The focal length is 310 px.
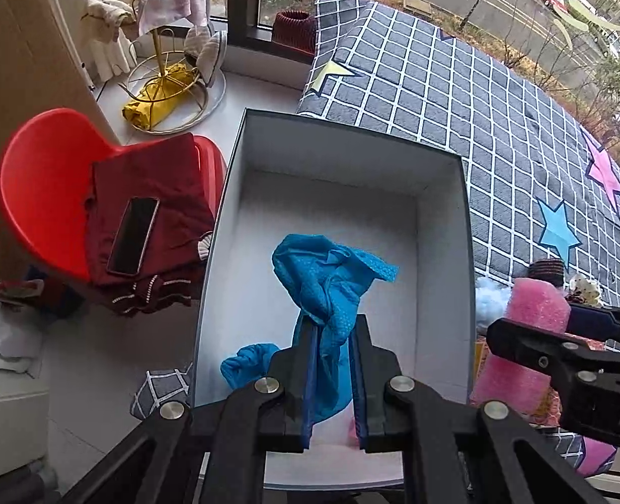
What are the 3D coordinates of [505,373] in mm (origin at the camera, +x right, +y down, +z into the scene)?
(96, 62, 123)

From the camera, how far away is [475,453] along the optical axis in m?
0.06

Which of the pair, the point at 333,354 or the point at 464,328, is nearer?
the point at 333,354

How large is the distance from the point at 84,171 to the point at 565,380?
0.72m

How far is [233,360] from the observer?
0.24m

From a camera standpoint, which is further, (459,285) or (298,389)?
(459,285)

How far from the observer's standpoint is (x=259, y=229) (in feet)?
1.01

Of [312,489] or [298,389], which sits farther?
[312,489]

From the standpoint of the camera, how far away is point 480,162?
386 mm

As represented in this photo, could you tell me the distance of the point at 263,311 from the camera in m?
0.29

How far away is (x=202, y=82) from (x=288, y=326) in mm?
973

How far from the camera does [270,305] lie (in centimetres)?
29.0

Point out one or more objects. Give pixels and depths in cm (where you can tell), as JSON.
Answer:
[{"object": "red chair", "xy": [43, 191]}, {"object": "open white box", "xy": [339, 156], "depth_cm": 28.7}, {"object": "crumpled blue cloth", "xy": [327, 279], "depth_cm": 11.7}, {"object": "gold rack", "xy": [163, 70], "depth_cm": 79.5}, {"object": "foam", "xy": [536, 305], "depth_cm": 12.3}, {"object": "phone", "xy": [133, 236], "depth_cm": 51.5}]

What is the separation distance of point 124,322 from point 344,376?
2.805ft

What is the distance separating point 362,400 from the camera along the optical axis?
0.08m

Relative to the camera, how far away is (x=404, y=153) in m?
0.27

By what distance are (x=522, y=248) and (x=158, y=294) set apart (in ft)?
1.96

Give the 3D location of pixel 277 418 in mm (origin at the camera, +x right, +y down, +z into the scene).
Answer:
(-9, 43, 72)
